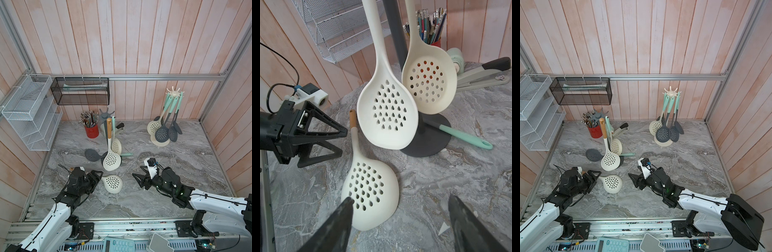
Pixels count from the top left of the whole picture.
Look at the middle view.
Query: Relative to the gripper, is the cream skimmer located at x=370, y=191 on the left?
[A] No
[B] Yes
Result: [B]
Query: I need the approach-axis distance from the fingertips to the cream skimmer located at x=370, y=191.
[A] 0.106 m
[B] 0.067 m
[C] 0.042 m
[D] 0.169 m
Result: [A]
